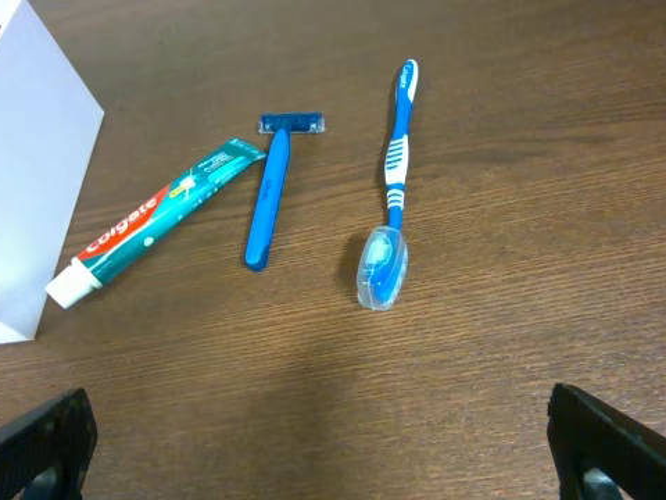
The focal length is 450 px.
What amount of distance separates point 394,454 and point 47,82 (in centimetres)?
29.2

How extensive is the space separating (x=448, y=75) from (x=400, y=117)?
2.31 inches

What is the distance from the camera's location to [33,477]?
74 mm

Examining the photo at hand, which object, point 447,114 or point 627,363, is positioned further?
point 447,114

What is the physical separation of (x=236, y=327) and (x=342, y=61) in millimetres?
214

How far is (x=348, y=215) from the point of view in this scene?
25.3 cm

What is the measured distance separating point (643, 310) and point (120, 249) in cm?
25.7

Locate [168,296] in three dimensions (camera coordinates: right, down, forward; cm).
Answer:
(-8.9, 2.5, 24.0)

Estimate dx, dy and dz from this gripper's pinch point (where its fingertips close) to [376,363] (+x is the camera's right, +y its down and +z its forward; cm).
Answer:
(2.5, 1.7, 11.0)

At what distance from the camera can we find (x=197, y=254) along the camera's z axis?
252 millimetres

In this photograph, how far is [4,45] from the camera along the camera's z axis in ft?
0.782

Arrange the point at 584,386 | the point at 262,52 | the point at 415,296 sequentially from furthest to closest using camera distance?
the point at 262,52 → the point at 415,296 → the point at 584,386

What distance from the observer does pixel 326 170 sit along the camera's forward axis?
0.901ft

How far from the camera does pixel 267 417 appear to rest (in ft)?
0.649

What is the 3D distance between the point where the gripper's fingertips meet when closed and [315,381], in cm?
11.2

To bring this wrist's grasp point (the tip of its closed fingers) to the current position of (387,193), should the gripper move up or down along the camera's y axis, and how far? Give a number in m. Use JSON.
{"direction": "up", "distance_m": 0.065}

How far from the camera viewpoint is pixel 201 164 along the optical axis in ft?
0.896

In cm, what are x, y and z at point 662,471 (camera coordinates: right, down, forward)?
(4.7, 3.2, 6.7)

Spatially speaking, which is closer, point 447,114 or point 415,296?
point 415,296

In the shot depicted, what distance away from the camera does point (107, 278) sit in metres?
0.239

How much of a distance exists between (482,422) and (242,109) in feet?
0.821

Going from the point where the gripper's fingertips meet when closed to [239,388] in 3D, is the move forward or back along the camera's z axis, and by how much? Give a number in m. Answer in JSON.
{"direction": "forward", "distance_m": 0.112}

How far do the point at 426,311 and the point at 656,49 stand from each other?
0.776 feet

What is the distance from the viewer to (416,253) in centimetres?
23.4

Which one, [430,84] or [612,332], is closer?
[612,332]

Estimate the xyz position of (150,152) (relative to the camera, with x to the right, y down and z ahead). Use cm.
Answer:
(-12.7, -6.8, 30.7)

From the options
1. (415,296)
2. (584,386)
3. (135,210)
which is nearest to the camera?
(584,386)
